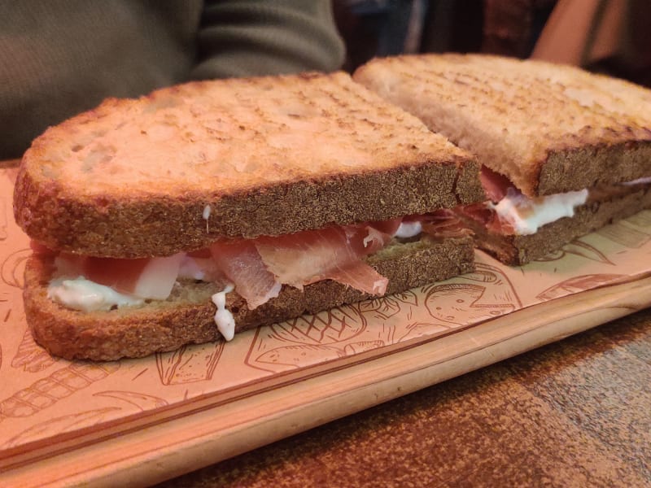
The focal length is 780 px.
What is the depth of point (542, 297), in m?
0.23
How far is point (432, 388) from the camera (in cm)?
21.3
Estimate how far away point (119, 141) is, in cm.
22.7
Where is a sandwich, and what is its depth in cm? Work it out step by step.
Position in the image: (232, 212)
Edges: (33, 245), (476, 173)
Size in the image = √((476 − 33)² + (245 − 173)²) = 449 px
Physical size ≈ 12.5 cm
Depth = focal length × physical size ÷ size in the image = 780 × 12.5 ÷ 449 = 21.7 cm
